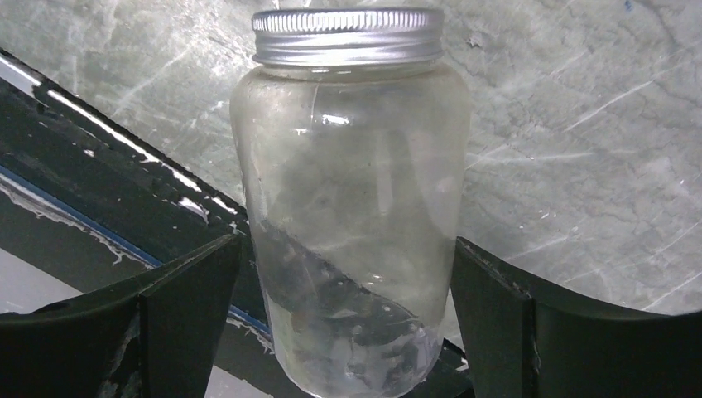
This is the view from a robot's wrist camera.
Tell me the distance from the camera to the point at (513,133).
A. 14.4 centimetres B. 9.3 centimetres C. 22.4 centimetres
A. 14.4 centimetres
Tell me the distance from the camera to the point at (516,155).
A. 4.6 centimetres B. 10.0 centimetres C. 14.8 centimetres D. 6.8 centimetres
C. 14.8 centimetres
Tell me the distance from the camera to the point at (309,231).
A. 3.8 centimetres B. 11.5 centimetres C. 6.6 centimetres
B. 11.5 centimetres
Tell me the distance from the camera to the point at (514,179).
A. 15.3 centimetres B. 8.2 centimetres
A. 15.3 centimetres
Tell me the distance from the camera to the point at (580,354).
A. 3.3 centimetres B. 6.1 centimetres
B. 6.1 centimetres
